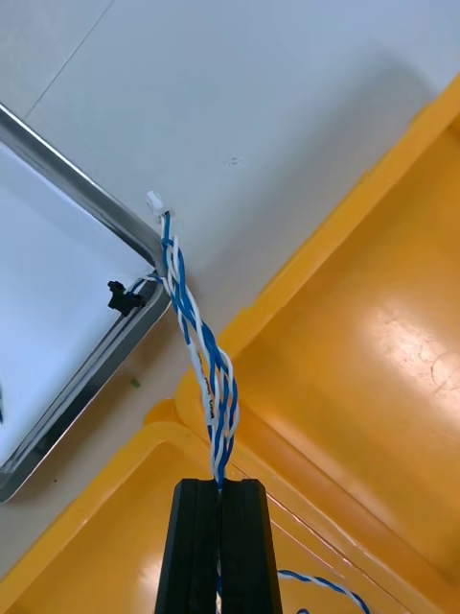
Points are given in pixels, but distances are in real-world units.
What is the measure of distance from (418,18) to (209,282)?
24.8cm

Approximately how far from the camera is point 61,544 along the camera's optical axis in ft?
0.831

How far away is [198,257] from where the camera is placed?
0.298 metres

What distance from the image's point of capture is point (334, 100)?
28.2 centimetres

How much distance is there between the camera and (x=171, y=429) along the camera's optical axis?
9.62 inches

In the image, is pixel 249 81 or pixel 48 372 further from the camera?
pixel 48 372

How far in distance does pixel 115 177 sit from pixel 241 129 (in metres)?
0.102

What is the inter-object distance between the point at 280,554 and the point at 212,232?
283 millimetres

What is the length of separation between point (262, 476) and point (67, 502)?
183mm

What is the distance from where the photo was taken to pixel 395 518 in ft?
1.073

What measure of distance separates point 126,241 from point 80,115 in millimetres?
100

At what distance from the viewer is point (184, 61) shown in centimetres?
27.7

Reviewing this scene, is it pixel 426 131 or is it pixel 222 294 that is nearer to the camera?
pixel 426 131

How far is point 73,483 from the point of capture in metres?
0.320

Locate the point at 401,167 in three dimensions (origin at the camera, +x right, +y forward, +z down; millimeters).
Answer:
(108, 226, -84)

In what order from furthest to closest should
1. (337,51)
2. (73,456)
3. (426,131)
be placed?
(73,456), (337,51), (426,131)

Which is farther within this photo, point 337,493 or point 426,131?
point 337,493

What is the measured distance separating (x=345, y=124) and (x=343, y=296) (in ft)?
0.432

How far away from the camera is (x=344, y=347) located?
1.005 feet

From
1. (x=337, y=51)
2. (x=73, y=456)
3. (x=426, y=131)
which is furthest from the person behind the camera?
(x=73, y=456)

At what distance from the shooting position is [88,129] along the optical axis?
11.15 inches

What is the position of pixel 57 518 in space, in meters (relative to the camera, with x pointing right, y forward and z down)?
(-0.112, 0.256, 0.145)

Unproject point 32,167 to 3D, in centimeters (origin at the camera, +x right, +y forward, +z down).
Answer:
(-14.3, 28.2, -10.5)
